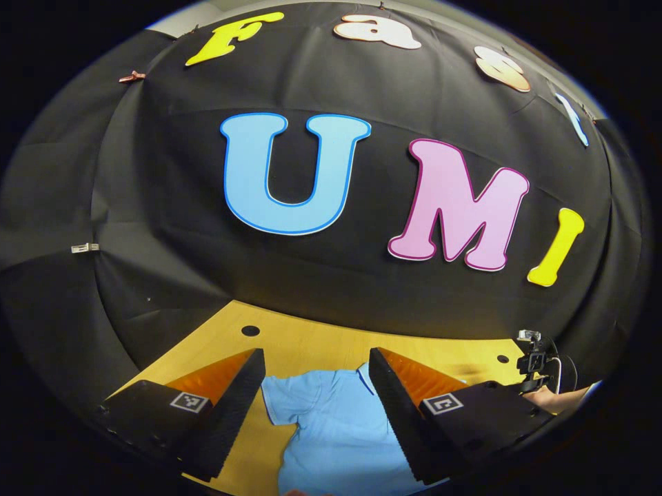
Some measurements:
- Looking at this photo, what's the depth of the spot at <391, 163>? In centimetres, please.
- Around 42.1 centimeters.
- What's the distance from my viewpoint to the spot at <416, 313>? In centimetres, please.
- Around 57.9 centimeters.
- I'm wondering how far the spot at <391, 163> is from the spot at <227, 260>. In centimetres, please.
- Around 50.0 centimeters.
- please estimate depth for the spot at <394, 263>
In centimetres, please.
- Around 50.9 centimeters.
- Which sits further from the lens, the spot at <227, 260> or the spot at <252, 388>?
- The spot at <227, 260>.
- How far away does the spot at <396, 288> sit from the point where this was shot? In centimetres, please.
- Around 54.4 centimeters.
